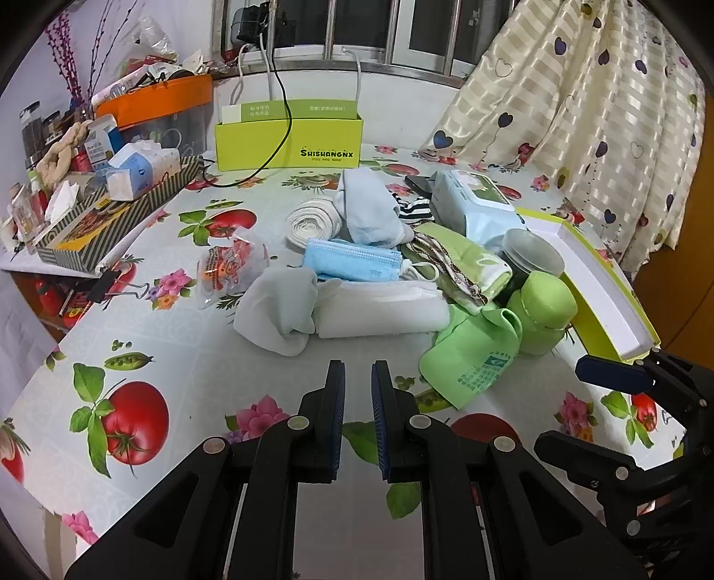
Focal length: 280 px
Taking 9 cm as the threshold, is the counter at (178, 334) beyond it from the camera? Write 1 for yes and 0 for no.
1
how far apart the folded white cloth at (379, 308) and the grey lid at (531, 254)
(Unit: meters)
Approx. 0.152 m
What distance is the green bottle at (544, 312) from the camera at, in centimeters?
Approx. 16.6 cm
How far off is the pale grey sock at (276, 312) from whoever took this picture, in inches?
Approx. 7.0 in
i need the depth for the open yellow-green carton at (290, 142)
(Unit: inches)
Approx. 16.5 in
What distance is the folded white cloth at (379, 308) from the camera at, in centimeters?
Approx. 20.1 cm
